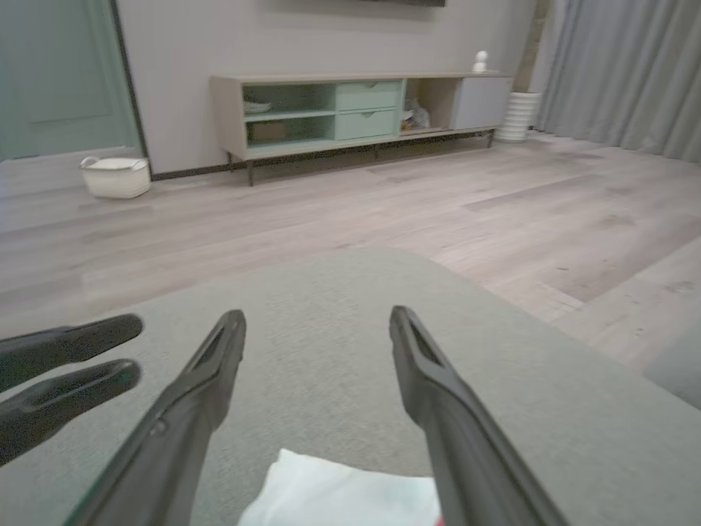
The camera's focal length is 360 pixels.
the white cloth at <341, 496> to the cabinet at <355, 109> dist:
7 feet.
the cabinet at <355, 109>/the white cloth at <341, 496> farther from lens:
The cabinet.
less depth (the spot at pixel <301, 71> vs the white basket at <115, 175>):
The white basket at <115, 175>.
